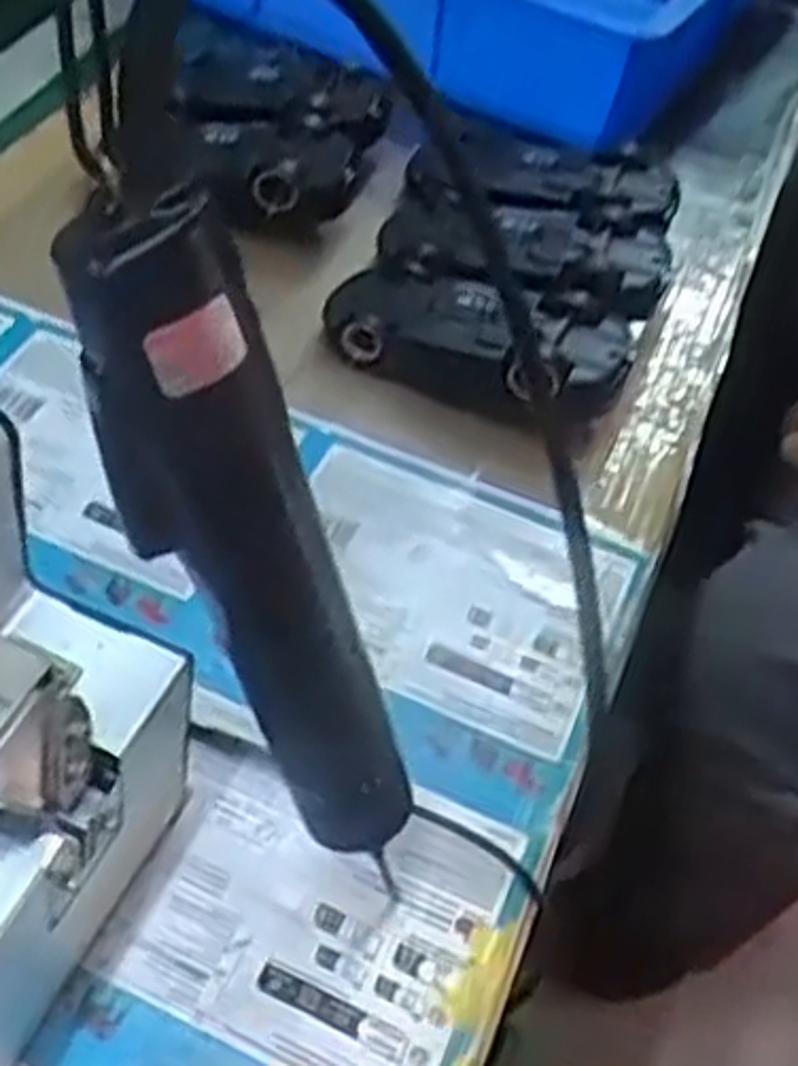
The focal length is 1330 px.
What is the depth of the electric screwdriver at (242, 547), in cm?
33.3
